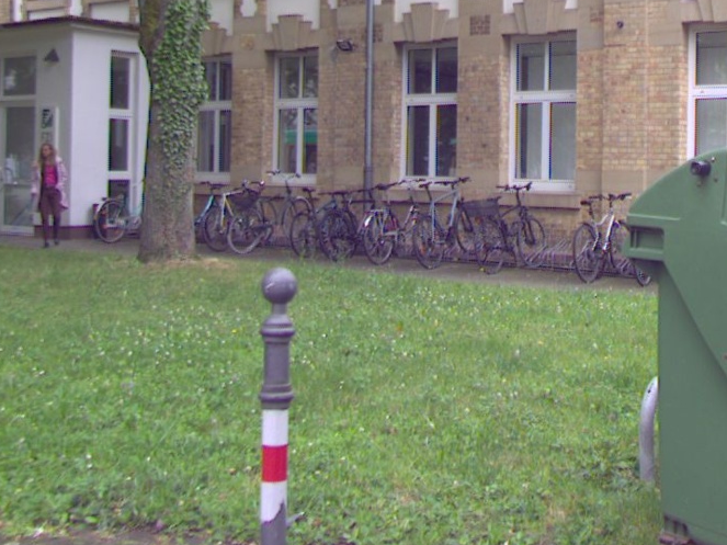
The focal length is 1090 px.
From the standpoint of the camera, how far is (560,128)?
16343 millimetres

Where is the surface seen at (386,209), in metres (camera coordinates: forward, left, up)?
(15.67, -0.36, 0.87)

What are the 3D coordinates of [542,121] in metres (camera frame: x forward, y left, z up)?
(16.00, -2.69, 2.16)

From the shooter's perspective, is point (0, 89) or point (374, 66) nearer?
point (374, 66)

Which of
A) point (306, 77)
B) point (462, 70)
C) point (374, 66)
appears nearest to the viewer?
point (462, 70)

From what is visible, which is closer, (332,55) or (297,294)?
(297,294)

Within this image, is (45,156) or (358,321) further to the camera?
(45,156)

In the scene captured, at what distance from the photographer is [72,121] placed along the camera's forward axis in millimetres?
19494

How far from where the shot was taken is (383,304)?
9.18 m

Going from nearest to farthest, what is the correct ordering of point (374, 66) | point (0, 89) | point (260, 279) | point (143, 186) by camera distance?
point (260, 279), point (143, 186), point (374, 66), point (0, 89)

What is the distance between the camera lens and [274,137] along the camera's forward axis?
63.9 ft

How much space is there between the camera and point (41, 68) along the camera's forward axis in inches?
782

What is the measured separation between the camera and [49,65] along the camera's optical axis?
19.7 meters

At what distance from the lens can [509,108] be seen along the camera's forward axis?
53.4 ft

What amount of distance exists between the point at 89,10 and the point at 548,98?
10.8 metres

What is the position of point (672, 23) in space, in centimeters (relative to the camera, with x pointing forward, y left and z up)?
(1425, -422, 324)

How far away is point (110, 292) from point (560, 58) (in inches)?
345

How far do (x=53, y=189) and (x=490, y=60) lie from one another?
744cm

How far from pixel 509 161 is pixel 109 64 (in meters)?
7.92

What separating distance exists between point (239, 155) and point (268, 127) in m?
0.76

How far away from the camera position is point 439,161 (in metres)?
20.6

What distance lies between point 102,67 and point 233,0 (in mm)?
2587

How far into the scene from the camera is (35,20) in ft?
63.4
